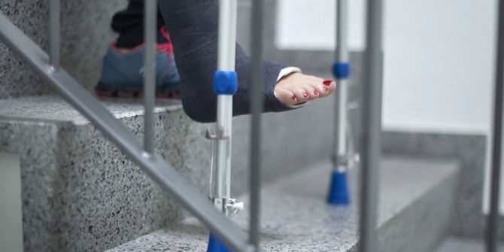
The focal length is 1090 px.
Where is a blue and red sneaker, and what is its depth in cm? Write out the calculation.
Position in the image: (133, 69)
Edges: (101, 77), (176, 67)
Apparent span = √((176 - 101)² + (77 - 67)²) = 76 px
Physical span ≈ 16.5 cm
Distance = focal length × physical span / apparent span = 1090 × 16.5 / 76 = 236.6 cm
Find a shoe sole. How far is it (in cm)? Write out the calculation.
Position in the image: (137, 91)
Edges: (95, 90), (180, 91)
Apparent span = √((180 - 95)² + (91 - 90)²) = 85 px
Physical span ≈ 18.6 cm
Distance = focal length × physical span / apparent span = 1090 × 18.6 / 85 = 238.5 cm
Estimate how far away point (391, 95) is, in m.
3.338
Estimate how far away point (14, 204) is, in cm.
205.0
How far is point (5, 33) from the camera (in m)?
1.976
